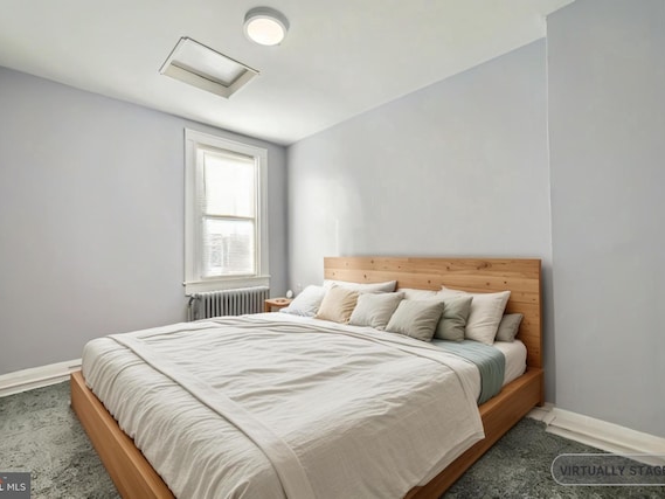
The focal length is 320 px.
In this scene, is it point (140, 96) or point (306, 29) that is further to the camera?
point (140, 96)

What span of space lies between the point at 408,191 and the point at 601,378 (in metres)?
2.00

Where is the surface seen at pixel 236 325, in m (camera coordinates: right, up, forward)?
(-0.77, -0.61, 2.59)

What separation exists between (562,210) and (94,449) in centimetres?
319

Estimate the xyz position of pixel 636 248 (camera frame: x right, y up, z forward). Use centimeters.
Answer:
(172, 1, 189)

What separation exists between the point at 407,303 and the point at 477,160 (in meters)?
1.33

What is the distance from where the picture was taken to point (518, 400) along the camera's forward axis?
2054mm

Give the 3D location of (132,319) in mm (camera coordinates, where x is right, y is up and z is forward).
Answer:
(-2042, -717, 3253)

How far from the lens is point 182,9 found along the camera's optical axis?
6.60ft

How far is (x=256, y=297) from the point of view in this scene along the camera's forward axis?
4.16 meters

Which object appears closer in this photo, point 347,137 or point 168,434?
point 168,434

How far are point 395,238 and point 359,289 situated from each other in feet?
2.10

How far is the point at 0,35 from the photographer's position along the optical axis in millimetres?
2214

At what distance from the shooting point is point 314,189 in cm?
418

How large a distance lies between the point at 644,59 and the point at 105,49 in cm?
352

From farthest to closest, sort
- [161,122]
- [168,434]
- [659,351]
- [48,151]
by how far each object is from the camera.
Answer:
[161,122]
[48,151]
[659,351]
[168,434]

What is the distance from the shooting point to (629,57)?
192 cm

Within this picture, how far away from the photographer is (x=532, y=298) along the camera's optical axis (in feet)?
7.65

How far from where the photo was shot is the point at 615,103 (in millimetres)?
1963

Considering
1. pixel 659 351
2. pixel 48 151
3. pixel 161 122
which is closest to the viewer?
pixel 659 351

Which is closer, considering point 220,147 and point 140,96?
point 140,96

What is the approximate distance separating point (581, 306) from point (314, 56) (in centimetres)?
256

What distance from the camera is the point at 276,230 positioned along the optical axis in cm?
452
